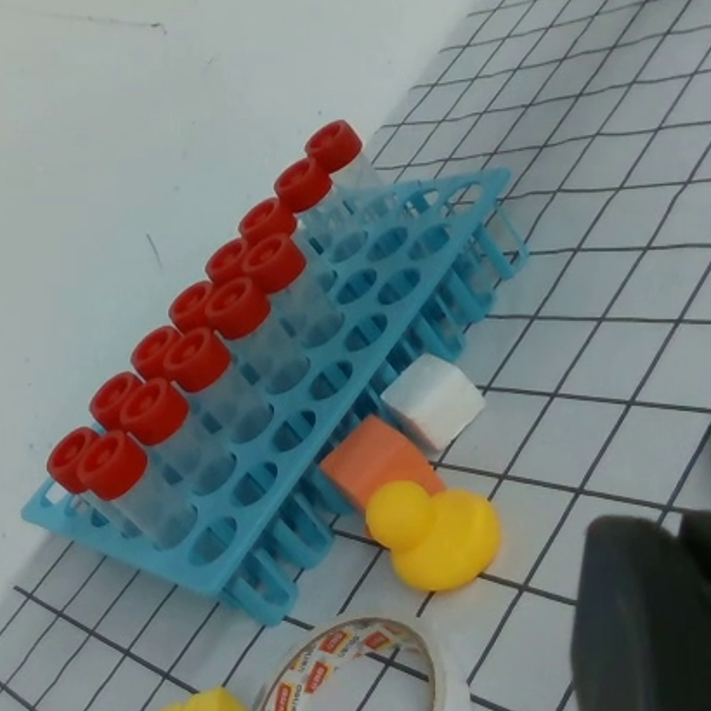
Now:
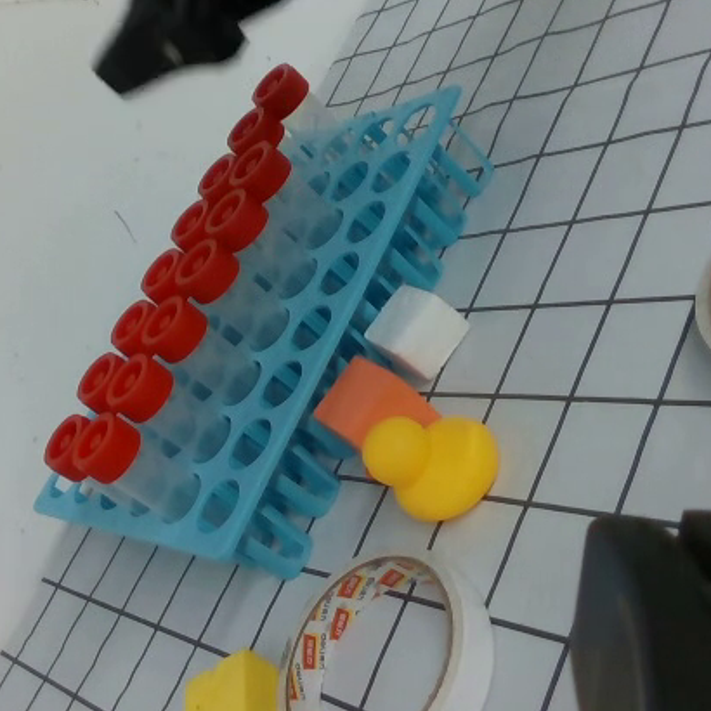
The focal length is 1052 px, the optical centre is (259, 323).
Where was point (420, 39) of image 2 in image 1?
[470, 118]
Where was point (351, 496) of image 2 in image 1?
[344, 553]
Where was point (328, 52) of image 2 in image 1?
[377, 116]
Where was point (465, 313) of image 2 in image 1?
[483, 390]
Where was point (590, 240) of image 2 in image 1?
[618, 339]
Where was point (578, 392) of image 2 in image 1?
[588, 486]
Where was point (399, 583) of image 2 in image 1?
[382, 647]
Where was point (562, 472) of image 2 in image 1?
[562, 561]
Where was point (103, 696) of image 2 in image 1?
out of view
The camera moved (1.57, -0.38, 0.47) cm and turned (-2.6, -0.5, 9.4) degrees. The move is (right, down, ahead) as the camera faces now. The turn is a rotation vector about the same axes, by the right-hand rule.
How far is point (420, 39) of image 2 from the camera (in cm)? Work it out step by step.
Same point in image 1: (470, 118)
Lens distortion: small
Without the rotation = (470, 118) rotated by (2.6, 0.5, -9.4) degrees = (441, 35)
Shift in x = 441 - 420 = 21 px
Pixels from centre = 441 - 259 = 182 px
Depth = (focal length · move right - pixels from centre · move ahead) / shift = (1052 · 1.57 - 182 · 0.47) / 21 = (1651.64 - 85.54) / 21 = 1566.1 / 21 = 74.6 cm
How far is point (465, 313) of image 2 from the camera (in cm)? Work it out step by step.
Same point in image 1: (483, 390)
Lens distortion: small
Without the rotation = (483, 390) rotated by (2.6, 0.5, -9.4) degrees = (496, 304)
Shift in x = 496 - 465 = 31 px
Pixels from centre = 496 - 259 = 237 px
Depth = (focal length · move right - pixels from centre · move ahead) / shift = (1052 · 1.57 - 237 · 0.47) / 31 = (1651.64 - 111.39) / 31 = 1540.25 / 31 = 49.7 cm
